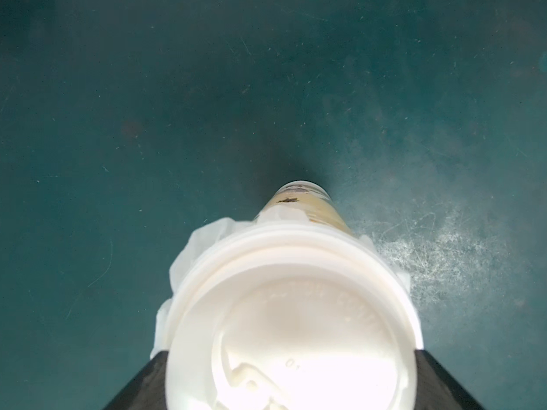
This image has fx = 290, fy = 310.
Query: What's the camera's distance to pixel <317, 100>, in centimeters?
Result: 24.0 centimeters
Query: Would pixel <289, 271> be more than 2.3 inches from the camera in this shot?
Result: yes
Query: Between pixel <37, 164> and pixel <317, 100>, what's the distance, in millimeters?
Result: 260 millimeters
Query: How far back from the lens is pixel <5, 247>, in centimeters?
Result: 30.9 centimeters
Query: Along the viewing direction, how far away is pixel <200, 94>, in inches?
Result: 9.9 inches
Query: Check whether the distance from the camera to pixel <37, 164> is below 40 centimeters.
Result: yes
